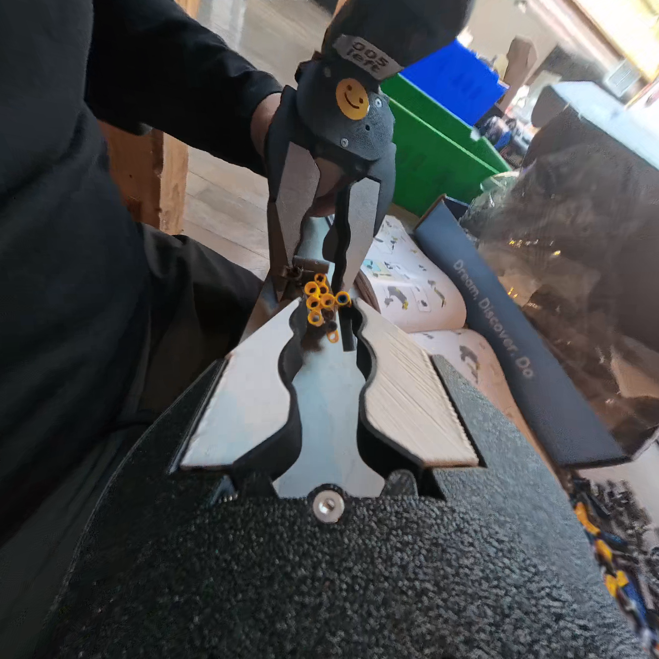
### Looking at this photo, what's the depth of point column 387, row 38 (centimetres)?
14.7 centimetres, roughly.

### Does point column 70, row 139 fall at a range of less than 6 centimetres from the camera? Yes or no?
no

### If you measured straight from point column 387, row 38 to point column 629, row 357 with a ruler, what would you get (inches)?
I'd say 14.9 inches.

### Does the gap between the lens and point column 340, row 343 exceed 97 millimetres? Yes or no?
yes

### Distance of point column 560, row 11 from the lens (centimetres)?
411.9 centimetres from the camera.

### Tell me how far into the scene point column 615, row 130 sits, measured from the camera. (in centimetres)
It's roughly 23.1 centimetres from the lens.

